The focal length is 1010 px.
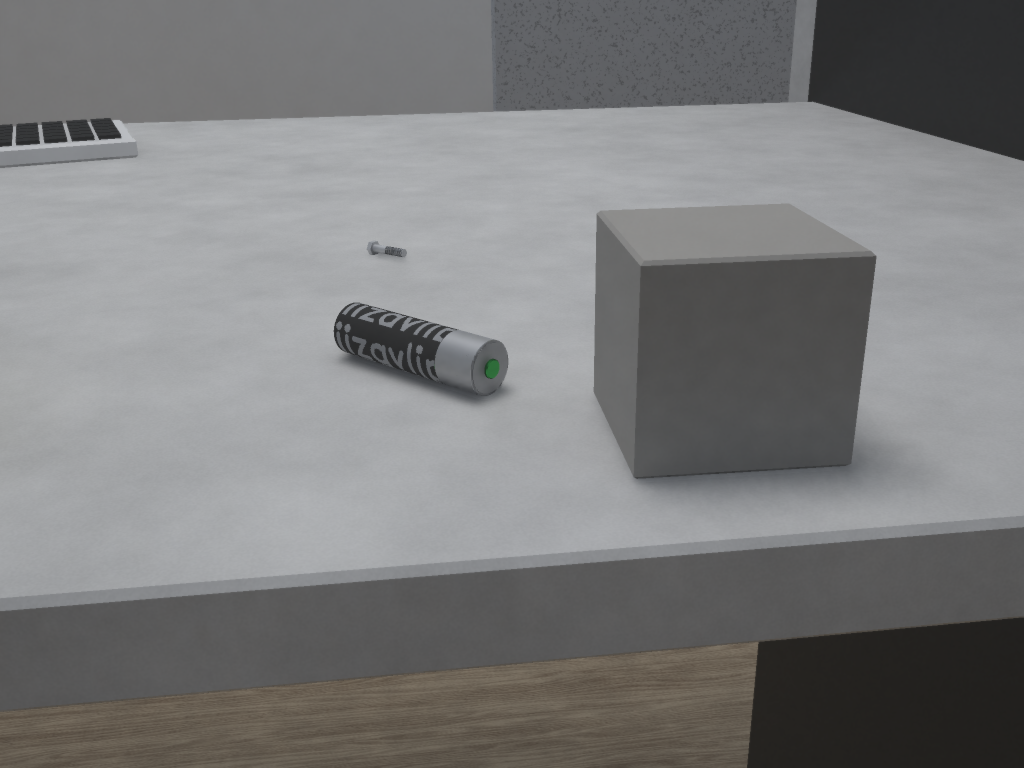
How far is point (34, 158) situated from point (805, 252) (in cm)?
66.1

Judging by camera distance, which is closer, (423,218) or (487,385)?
(487,385)

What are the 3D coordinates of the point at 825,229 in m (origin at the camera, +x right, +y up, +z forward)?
(0.084, 0.041, 0.272)

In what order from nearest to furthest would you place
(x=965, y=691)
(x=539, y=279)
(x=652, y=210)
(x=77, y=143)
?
1. (x=652, y=210)
2. (x=539, y=279)
3. (x=77, y=143)
4. (x=965, y=691)

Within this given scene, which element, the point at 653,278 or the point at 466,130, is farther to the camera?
the point at 466,130

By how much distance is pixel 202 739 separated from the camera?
1.542 metres

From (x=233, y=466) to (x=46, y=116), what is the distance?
364.7 cm

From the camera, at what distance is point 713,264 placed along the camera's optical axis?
246 mm

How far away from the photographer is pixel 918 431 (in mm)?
292

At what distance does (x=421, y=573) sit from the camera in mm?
229

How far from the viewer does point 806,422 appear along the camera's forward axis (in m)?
0.265

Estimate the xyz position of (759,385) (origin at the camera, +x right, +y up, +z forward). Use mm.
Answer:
(64, 0, 260)

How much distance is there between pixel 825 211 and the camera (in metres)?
0.561

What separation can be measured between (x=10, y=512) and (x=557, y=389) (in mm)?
161

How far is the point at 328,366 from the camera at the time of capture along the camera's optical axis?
348 mm

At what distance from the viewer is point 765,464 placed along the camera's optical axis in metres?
0.268

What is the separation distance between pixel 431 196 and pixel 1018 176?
374 millimetres

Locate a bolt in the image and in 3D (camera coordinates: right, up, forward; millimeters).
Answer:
[387,250], at (-59, 63, 481)
